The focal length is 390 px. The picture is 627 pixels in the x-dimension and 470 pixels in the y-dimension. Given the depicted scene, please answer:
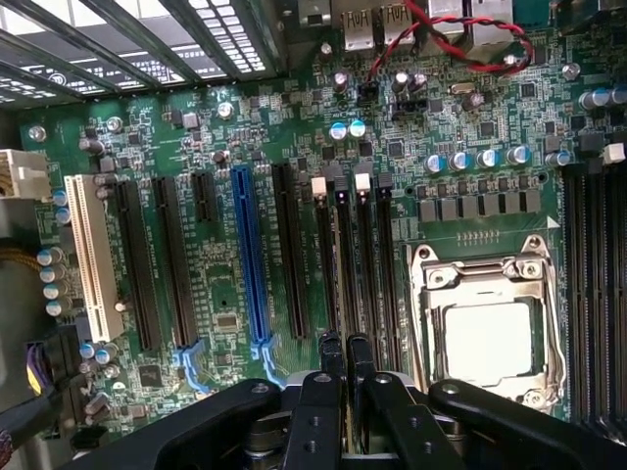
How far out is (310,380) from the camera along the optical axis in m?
0.110

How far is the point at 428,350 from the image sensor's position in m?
0.199

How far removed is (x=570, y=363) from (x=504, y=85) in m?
0.148

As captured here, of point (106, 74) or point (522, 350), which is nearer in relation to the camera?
point (106, 74)

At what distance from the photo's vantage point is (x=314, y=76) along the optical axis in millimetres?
190

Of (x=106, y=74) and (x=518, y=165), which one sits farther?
(x=518, y=165)

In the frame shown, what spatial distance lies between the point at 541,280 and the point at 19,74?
253 mm

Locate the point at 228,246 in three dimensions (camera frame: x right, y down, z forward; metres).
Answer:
(-0.044, 0.004, 0.202)

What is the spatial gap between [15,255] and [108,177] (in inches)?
2.40

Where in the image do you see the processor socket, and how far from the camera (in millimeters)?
(486, 332), 194 millimeters

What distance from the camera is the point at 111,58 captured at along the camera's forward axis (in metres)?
0.150

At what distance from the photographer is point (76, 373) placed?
0.674 feet

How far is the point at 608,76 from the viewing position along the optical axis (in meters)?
0.184

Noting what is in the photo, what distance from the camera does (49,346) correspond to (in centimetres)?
18.9

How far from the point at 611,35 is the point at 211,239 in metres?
0.220

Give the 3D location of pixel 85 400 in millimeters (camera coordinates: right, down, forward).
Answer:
(-126, 89, 211)

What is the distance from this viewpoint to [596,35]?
0.183 metres

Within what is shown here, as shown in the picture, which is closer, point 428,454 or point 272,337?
point 428,454

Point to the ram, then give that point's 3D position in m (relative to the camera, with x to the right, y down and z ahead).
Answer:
(340,283), at (0.014, 0.022, 0.198)
